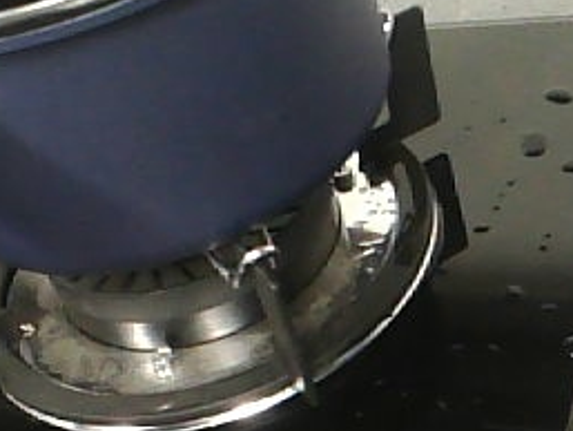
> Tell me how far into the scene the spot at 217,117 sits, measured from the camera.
28.4 centimetres
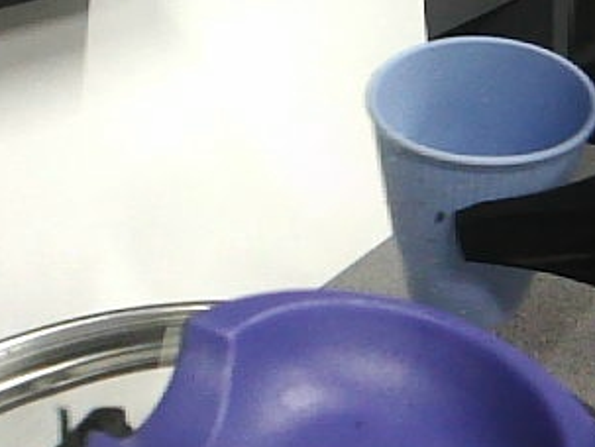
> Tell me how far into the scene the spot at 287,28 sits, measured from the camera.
74.3 centimetres
